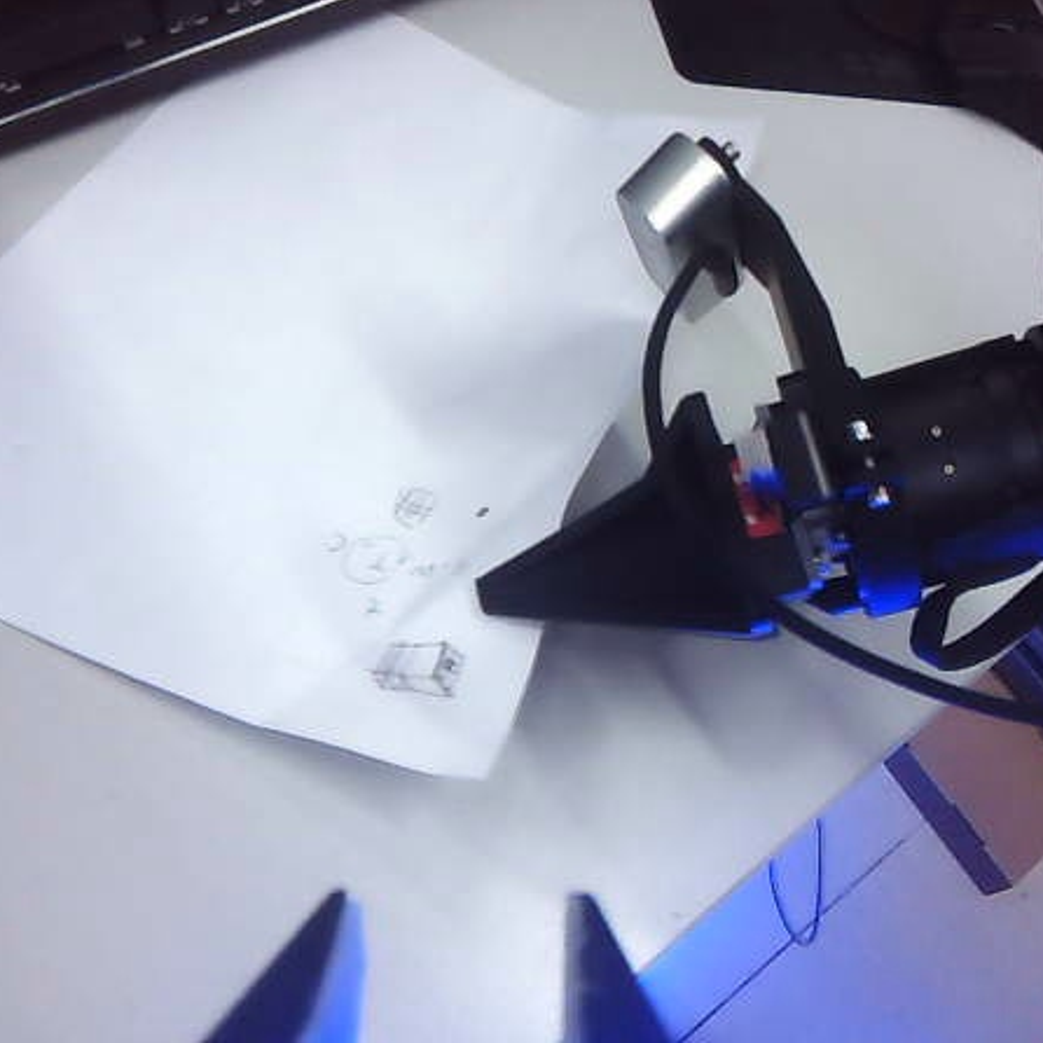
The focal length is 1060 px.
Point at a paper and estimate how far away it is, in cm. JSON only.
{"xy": [302, 365], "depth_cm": 34.4}
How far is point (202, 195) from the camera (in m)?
0.366
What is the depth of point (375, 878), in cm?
27.4
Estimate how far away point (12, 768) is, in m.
0.263
